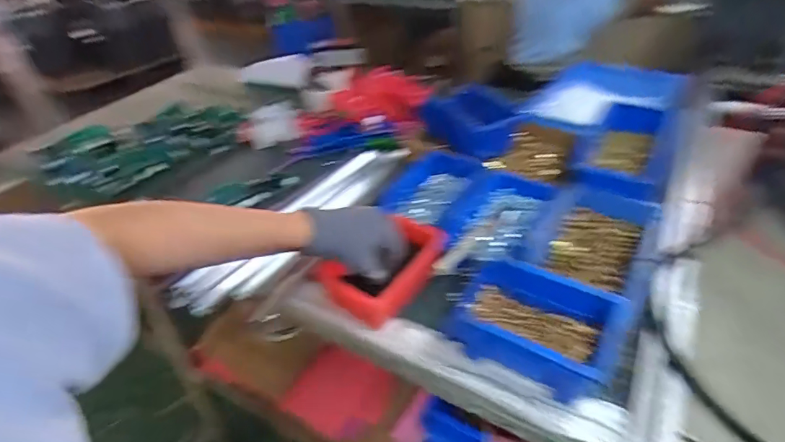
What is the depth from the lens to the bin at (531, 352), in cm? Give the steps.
Edge pixels: (457, 302), (619, 359)
Actual span parallel to the image plane ~ 18.3 cm
Span in pixels = sqrt((619 - 457)**2 + (359 - 302)**2) = 172 px
Focal length ~ 450 px
Depth = focal length * actual span / span in pixels = 450 * 18.3 / 172 = 47.9 cm
